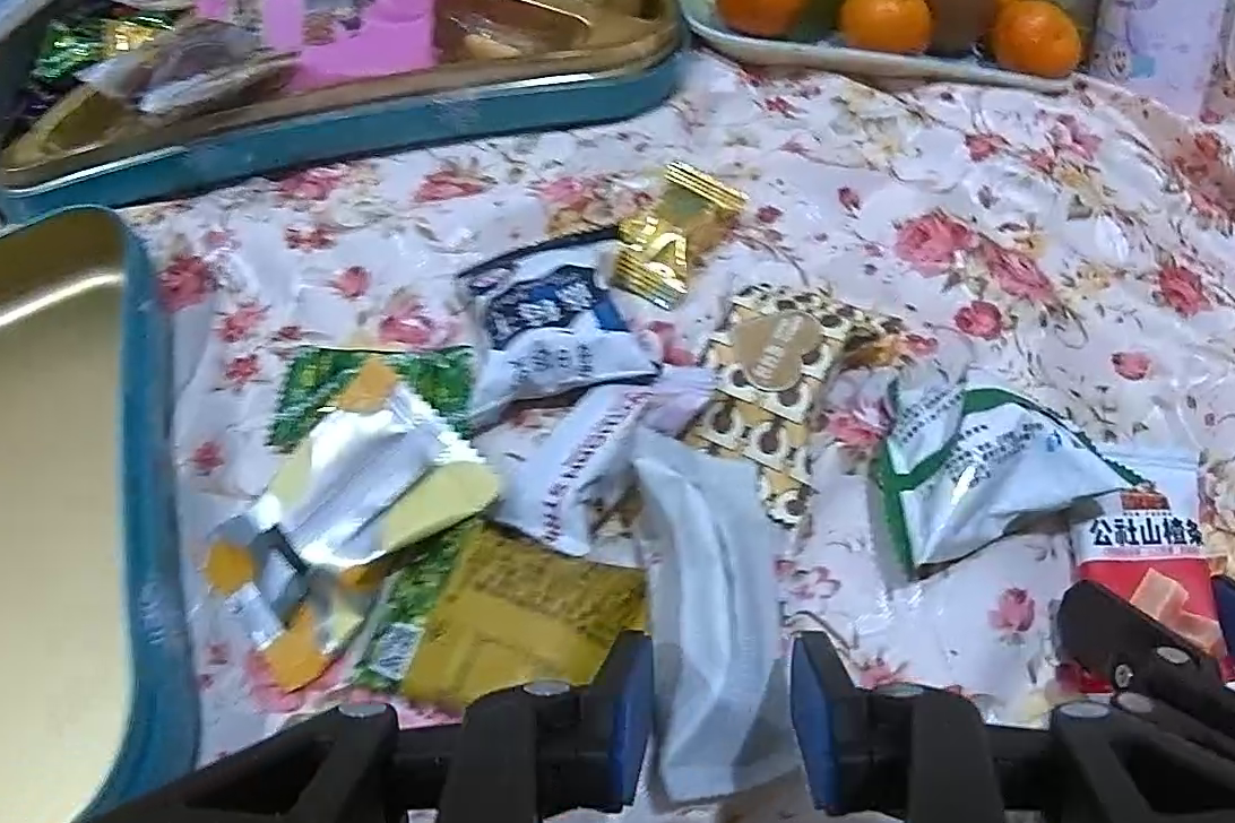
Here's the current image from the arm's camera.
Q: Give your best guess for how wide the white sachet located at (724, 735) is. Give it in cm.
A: 2.8 centimeters or so.
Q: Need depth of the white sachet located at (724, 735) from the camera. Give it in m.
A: It's roughly 0.163 meters from the lens.
